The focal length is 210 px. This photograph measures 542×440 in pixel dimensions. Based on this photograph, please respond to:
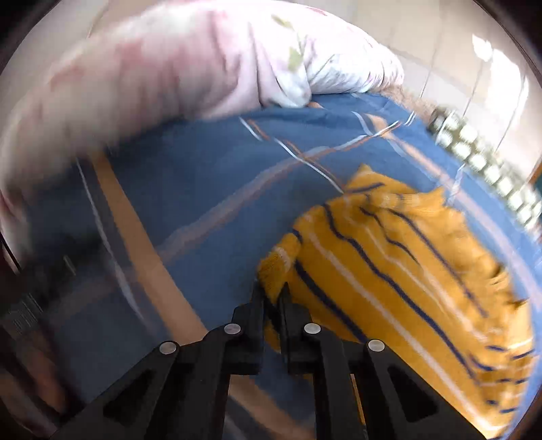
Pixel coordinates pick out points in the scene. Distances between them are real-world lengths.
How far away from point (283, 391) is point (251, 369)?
0.276 feet

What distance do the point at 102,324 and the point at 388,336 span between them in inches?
9.29

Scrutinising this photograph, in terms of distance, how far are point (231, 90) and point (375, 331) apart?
0.36 m

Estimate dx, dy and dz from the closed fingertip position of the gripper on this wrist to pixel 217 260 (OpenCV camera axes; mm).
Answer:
(-46, -11, 54)

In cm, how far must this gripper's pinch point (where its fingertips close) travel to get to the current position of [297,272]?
2.9

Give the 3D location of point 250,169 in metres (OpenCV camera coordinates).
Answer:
(-0.023, -0.078, 0.251)

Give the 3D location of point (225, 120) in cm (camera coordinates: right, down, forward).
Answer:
(-7.0, -18.2, 30.0)

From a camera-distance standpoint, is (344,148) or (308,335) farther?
(344,148)

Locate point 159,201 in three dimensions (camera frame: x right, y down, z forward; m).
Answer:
(-0.128, -0.035, 0.219)

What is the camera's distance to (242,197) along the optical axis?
227 mm

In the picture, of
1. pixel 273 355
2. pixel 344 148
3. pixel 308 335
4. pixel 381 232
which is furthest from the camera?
pixel 344 148

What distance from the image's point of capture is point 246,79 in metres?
0.26

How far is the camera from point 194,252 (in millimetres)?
187

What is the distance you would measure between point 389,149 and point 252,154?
0.828 ft

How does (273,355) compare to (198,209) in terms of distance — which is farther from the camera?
(198,209)

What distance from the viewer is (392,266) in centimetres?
14.9

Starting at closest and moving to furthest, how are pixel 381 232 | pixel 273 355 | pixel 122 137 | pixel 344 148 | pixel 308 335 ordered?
pixel 308 335 < pixel 273 355 < pixel 381 232 < pixel 122 137 < pixel 344 148

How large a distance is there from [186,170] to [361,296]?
244 millimetres

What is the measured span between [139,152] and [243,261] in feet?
0.77

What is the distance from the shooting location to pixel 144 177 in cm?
23.7

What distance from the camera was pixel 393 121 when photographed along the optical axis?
0.39m

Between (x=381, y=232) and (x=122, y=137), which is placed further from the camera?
(x=122, y=137)

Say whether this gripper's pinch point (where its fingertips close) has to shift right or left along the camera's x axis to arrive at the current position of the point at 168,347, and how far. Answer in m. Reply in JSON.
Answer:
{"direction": "left", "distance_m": 0.039}

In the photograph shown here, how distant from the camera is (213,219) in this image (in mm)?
210

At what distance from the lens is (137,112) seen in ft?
0.66

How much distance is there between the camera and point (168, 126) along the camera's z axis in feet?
0.90

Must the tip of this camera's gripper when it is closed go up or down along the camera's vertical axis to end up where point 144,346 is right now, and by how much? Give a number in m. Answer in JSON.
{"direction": "down", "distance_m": 0.055}
